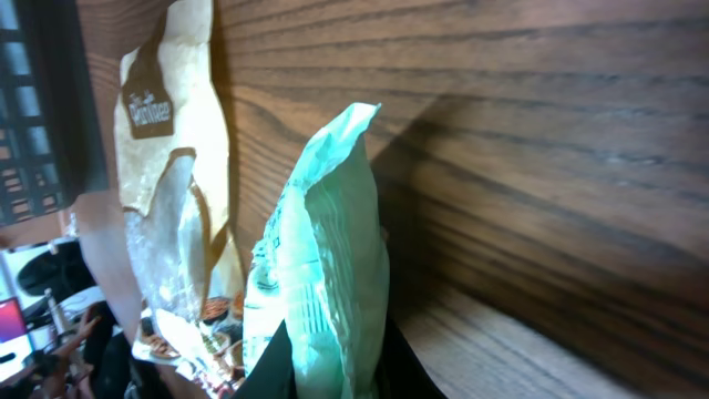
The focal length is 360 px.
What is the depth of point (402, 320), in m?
0.120
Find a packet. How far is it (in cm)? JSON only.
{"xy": [171, 126], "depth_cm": 19.4}
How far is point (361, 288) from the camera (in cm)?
7.4
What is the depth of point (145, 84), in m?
0.205
